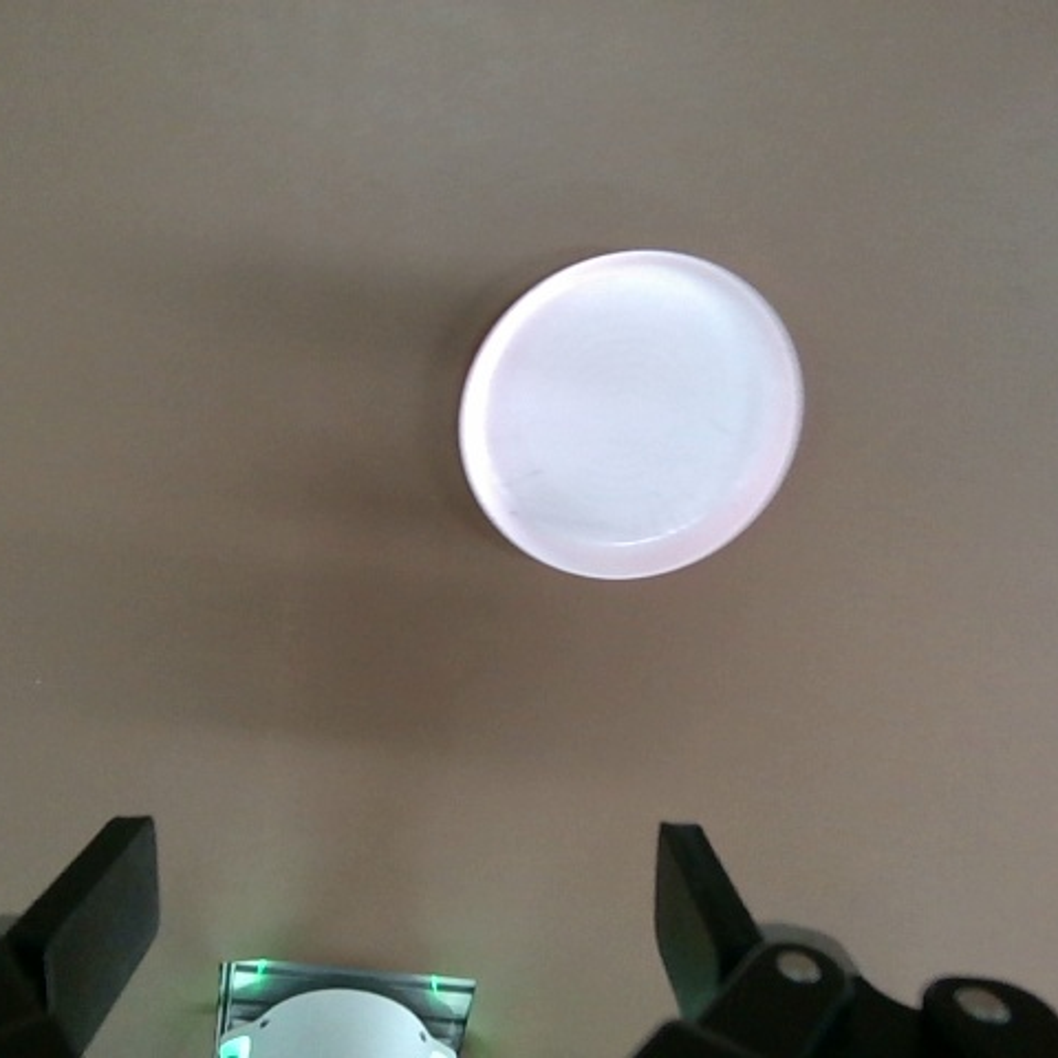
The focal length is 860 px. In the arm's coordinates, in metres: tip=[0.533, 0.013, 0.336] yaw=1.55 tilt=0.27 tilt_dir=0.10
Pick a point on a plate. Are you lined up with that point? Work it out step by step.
Plate: pixel (633, 397)
Going straight down, the gripper lands at: (422, 412)
Offset right in the picture ≈ 0.118 m
Offset up in the picture ≈ 0.006 m
Picture right, in the arm's axes = (cos(yaw), sin(yaw)) = (cos(1.55), sin(1.55)) = (0.021, 1.000)
Picture up, in the arm's axes = (-sin(yaw), cos(yaw)) = (-1.000, 0.021)
Move = offset right · picture right + offset up · picture up = 0.118 · (0.021, 1.000) + 0.006 · (-1.000, 0.021) = (-0.004, 0.118) m
Target = tip + move = (0.533, 0.013) + (-0.004, 0.118) = (0.529, 0.131) m
Distance to move = √((-0.004)² + 0.118²) = 0.118 m
Lined up (within 0.02 m)? 0.118 ≥ 0.02, so no
